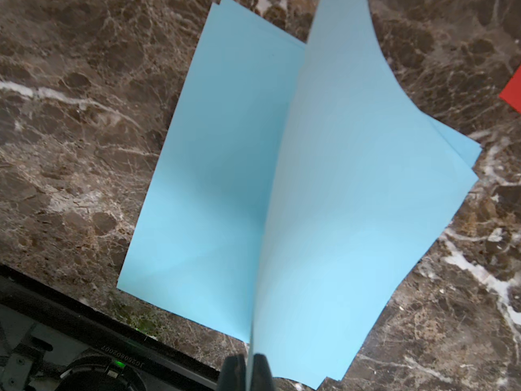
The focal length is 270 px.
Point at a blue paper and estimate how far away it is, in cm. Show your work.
Pixel: (406, 168)
Opposite edges: (180, 97), (434, 240)
Size in the image = √((434 − 180)² + (240 − 97)²) = 291 px
True size ≈ 19.5 cm
Distance from the camera = focal length × true size / size in the image = 270 × 19.5 / 291 = 18.1 cm
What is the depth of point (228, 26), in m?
0.162
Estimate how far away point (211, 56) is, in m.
0.165
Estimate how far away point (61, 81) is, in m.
0.169
